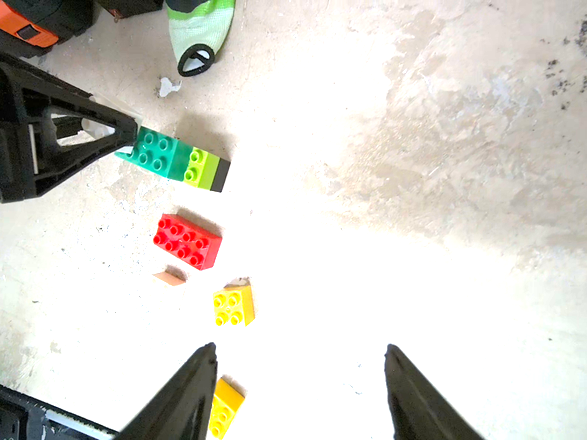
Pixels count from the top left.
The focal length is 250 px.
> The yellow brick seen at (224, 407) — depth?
Depth: 23.2 centimeters.
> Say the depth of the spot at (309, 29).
Approximately 23.3 centimeters.
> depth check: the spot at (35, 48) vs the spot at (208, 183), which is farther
The spot at (35, 48), it's more distant.
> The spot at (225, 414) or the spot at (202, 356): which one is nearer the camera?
It's the spot at (202, 356).
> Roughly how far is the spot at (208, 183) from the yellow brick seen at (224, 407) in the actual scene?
19.6 centimeters
